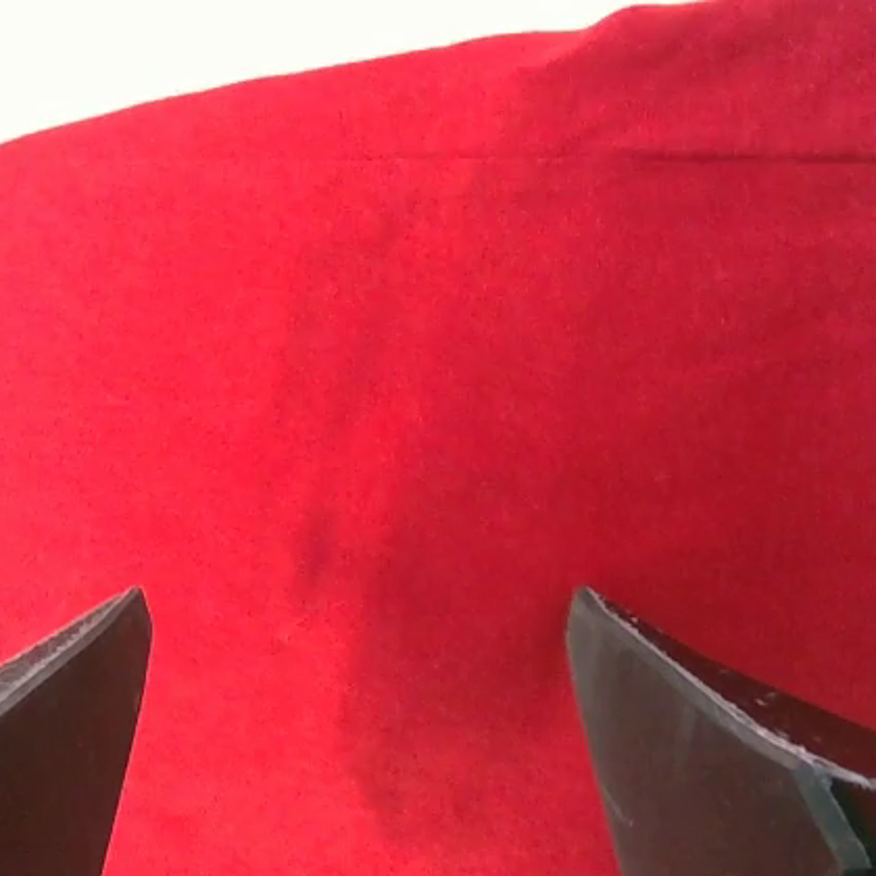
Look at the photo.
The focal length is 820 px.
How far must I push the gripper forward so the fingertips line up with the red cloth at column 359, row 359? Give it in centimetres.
5.3
